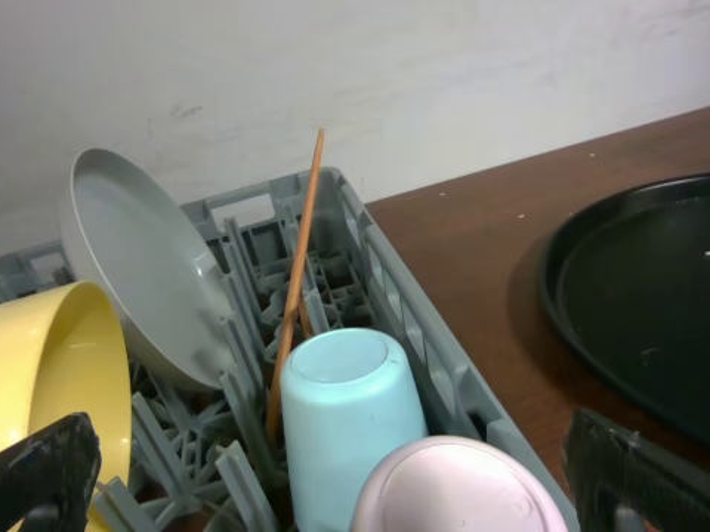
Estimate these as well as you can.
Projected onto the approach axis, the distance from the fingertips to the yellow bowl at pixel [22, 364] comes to 6.3 cm.
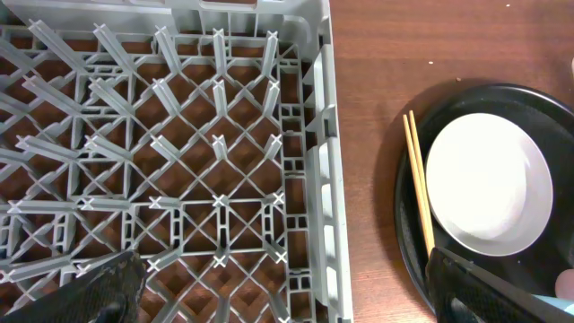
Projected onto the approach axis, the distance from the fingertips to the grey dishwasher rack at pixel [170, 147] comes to 21.9 cm.
